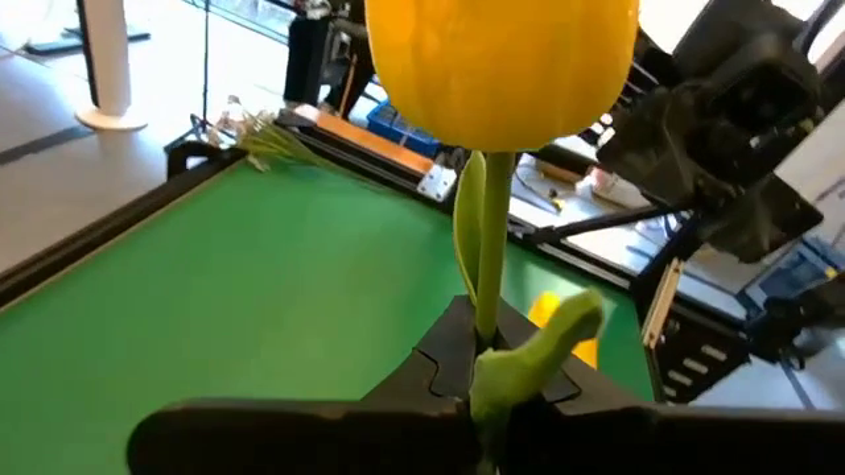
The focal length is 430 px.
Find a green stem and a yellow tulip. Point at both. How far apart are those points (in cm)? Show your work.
Green stem: pixel (499, 160), depth ≈ 8.3 cm
Yellow tulip: pixel (503, 70), depth ≈ 7.0 cm
Difference across the image ≈ 1.3 cm
Depth difference = 8.3 - 7.0 = 1.3 cm
Distance = √(difference across the image² + depth difference²) = √(1.3² + 1.3²) = 1.8 cm
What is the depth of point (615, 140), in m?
0.29
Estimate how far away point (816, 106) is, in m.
0.27
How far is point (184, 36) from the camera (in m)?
2.92
